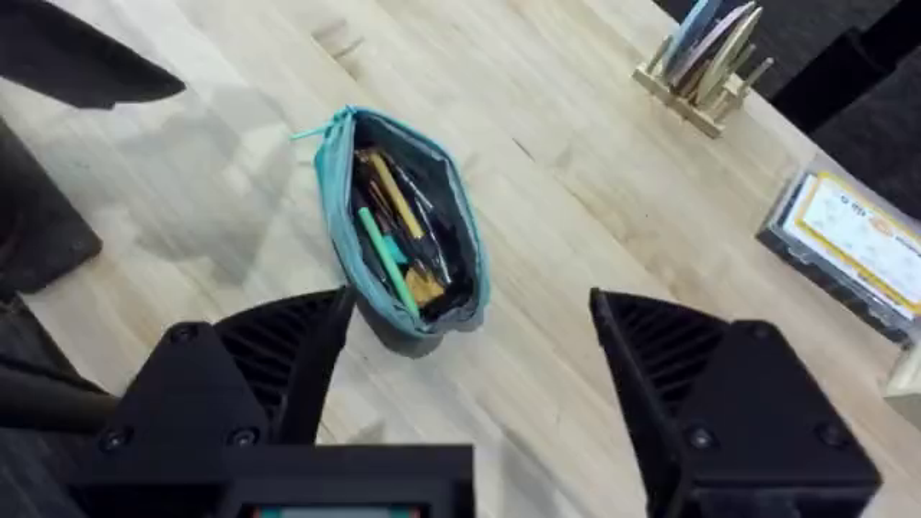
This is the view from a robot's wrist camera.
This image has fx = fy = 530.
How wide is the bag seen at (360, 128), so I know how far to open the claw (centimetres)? Around 11.5 centimetres across.
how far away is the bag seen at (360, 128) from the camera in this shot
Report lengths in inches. Somewhere near 18.8 inches.
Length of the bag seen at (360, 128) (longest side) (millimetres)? It measures roughly 208 millimetres.
